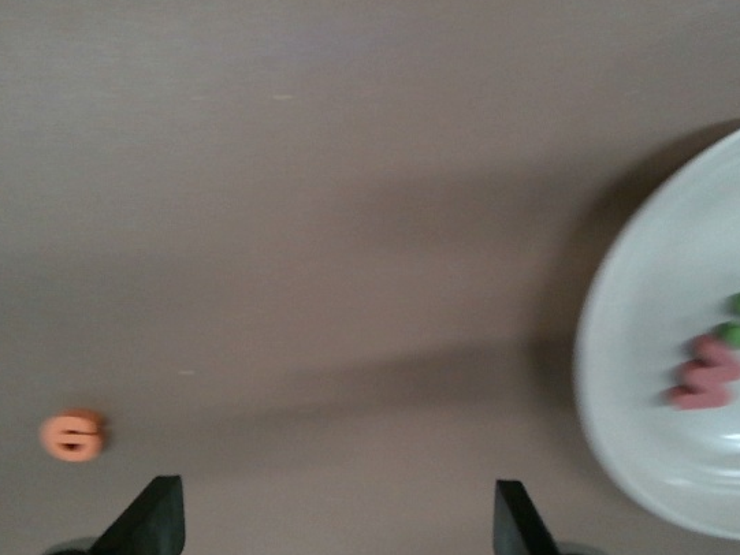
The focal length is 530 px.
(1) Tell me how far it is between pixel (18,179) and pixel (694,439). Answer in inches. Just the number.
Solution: 13
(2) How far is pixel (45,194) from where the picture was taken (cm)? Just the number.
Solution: 23
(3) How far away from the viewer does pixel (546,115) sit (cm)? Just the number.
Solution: 21
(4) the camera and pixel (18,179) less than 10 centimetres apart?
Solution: no
